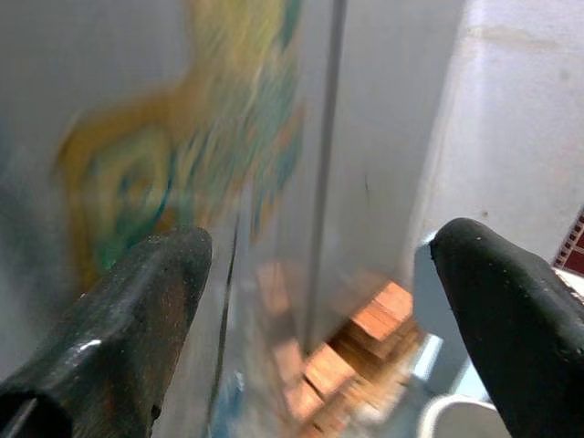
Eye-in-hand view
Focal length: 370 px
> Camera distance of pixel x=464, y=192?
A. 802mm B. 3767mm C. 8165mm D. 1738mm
A
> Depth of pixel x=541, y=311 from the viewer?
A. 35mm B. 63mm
B
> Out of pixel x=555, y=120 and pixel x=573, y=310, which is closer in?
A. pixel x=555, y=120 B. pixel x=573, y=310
B
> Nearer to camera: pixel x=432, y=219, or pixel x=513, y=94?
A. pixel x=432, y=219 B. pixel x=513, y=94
B
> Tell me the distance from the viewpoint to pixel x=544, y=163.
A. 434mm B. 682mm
B
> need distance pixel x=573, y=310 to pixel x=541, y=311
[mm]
4mm
